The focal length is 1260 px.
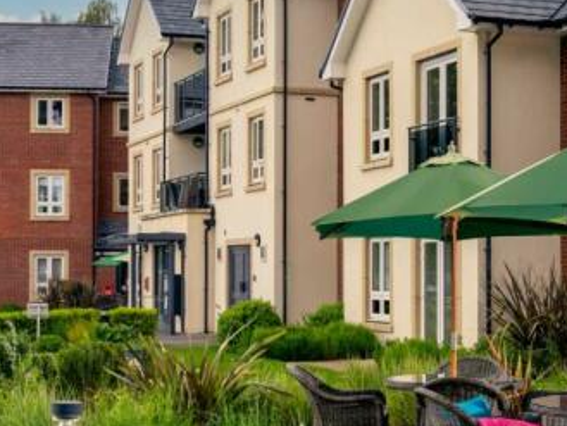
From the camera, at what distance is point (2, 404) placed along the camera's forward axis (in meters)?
9.82

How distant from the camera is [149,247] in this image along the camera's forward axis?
125 feet

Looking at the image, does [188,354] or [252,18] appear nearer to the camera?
[188,354]

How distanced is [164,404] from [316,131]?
1909cm

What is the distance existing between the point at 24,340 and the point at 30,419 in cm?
914

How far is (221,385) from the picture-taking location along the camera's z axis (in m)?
10.9

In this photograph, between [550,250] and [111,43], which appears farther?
[111,43]

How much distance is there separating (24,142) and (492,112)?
95.3 ft

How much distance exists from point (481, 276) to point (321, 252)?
28.8ft

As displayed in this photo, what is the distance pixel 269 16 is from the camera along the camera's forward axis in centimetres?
2834

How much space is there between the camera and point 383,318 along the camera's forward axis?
23.8 m

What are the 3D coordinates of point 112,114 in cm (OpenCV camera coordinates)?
(-640, -369, 4788)

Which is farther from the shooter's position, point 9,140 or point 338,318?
point 9,140

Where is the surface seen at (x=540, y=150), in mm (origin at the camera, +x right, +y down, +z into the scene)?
(4128, -999, 20198)

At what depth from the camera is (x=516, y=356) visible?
16.7 metres

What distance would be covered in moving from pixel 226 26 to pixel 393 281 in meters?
11.4

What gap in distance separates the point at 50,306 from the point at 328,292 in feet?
37.3

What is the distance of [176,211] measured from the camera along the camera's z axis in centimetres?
3410

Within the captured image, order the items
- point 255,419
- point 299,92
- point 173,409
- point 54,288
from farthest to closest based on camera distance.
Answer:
point 54,288 > point 299,92 > point 173,409 > point 255,419

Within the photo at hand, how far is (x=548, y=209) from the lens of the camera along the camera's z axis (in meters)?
10.7

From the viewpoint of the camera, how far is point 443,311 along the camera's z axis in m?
21.4

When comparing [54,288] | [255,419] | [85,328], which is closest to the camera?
[255,419]

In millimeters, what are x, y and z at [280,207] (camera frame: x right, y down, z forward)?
(-74, -113, 27893)
